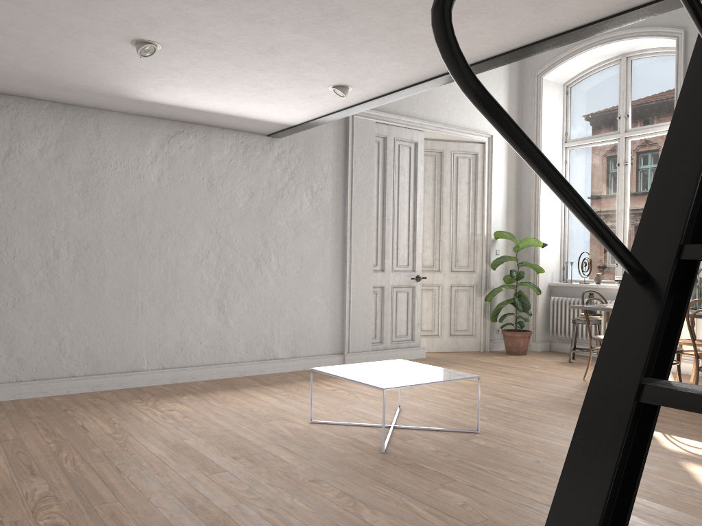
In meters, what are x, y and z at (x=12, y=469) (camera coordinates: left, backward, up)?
(1.83, -3.30, -1.09)

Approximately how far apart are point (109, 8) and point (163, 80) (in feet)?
4.09

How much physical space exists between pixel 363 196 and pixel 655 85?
3933mm

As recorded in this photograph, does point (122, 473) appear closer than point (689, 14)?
No

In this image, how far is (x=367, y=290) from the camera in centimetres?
705

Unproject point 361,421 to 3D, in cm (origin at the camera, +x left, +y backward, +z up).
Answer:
(-8, -443, -112)

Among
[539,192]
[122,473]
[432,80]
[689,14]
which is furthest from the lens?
[539,192]

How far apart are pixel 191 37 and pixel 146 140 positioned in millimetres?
2195

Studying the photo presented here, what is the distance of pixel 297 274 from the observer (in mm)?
6490

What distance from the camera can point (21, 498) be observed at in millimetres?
2895

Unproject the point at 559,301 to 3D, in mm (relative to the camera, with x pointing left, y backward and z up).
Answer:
(-2784, -8134, -448)

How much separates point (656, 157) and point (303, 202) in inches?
175

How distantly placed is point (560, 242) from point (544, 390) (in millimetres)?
3460

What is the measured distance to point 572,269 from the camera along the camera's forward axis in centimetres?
822

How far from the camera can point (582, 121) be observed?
27.4ft

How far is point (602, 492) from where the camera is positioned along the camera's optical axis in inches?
34.4

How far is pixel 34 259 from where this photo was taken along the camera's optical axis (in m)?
5.03

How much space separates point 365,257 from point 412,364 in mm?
2553

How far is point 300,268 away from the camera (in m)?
6.52

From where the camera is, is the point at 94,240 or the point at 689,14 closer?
the point at 689,14

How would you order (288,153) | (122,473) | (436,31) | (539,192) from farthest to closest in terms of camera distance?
1. (539,192)
2. (288,153)
3. (122,473)
4. (436,31)

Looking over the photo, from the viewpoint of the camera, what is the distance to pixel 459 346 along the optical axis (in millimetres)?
8117

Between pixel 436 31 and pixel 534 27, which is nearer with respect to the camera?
pixel 436 31
